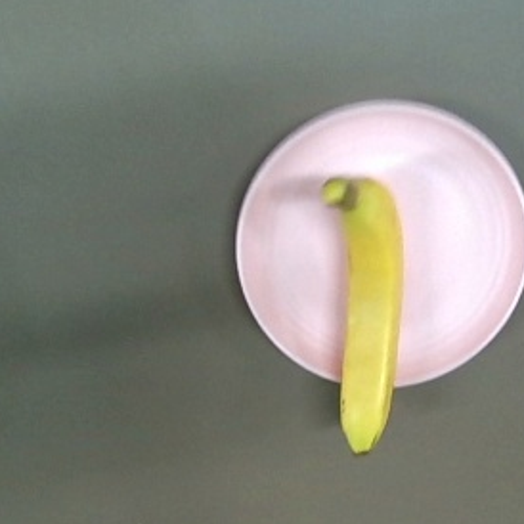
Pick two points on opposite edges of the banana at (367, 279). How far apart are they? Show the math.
Actual size ≈ 17.5 cm
Edges: (359, 178), (380, 435)
Apparent size = √((380 − 359)² + (435 − 178)²) = 258 px
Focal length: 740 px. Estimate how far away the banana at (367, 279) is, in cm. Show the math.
Depth = focal length × actual size ÷ apparent size = 740 × 17.5 ÷ 258 = 50.2 cm
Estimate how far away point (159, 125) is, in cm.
47.1
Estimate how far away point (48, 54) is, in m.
0.45
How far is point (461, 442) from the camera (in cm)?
59.4
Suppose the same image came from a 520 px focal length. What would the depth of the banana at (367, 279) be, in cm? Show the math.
Depth = focal length × actual size ÷ apparent size = 520 × 17.5 ÷ 258 = 35.3 cm
